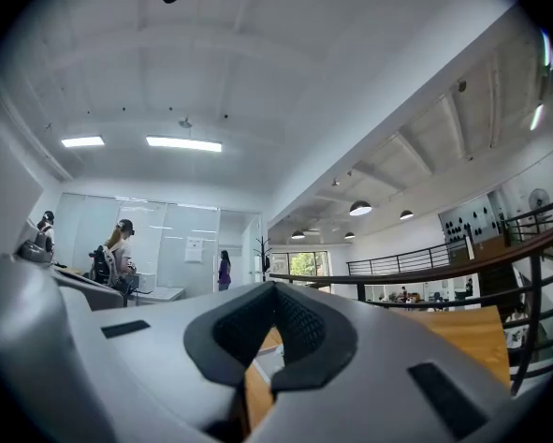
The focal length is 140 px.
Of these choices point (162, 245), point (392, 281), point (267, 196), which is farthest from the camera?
point (267, 196)

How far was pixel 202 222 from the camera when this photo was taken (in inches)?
109.42

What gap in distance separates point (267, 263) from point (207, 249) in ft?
4.05

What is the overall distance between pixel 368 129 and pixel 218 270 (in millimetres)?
3187

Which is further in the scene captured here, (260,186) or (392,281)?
(260,186)

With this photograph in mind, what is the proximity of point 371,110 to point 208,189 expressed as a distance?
3.23 meters

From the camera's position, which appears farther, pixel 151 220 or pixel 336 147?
pixel 151 220

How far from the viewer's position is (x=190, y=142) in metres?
1.76

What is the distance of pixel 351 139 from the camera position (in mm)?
1219

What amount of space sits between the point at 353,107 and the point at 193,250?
11.048ft

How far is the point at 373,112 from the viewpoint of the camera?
0.93 m

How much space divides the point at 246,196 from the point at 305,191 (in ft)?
5.67

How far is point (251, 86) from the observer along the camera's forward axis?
5.921 ft

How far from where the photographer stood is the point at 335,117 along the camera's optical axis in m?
1.42

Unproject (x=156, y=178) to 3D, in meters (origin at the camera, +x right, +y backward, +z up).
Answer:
(-2.765, -2.603, 0.959)

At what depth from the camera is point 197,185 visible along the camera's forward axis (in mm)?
2948

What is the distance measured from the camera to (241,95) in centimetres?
192.0

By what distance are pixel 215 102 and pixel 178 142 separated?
107.6 cm

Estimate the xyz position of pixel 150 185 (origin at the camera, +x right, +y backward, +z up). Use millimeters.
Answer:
(-2844, -2501, 765)

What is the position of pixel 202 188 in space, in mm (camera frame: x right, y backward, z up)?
(-1694, -2975, 737)

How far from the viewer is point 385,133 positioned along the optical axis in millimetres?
981

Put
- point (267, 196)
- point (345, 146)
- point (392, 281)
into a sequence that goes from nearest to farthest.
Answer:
point (392, 281) → point (345, 146) → point (267, 196)

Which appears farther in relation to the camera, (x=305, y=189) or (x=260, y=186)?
(x=260, y=186)
